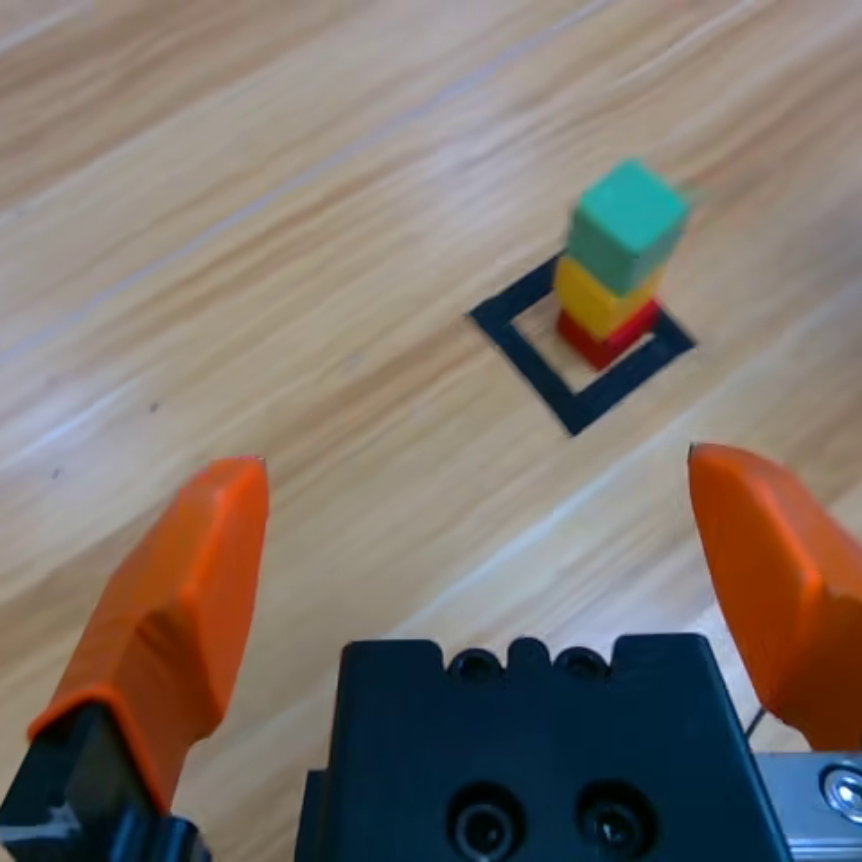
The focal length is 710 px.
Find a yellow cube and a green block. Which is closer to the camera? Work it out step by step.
Yellow cube: pixel (600, 313), depth ≈ 37.1 cm
Green block: pixel (627, 223), depth ≈ 32.4 cm
Depths: 32.4 < 37.1
Closer to the camera: green block
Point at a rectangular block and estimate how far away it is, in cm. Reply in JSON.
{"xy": [600, 351], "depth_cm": 40.4}
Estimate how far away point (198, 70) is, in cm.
52.2
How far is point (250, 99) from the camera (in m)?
0.51
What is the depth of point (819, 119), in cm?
48.8
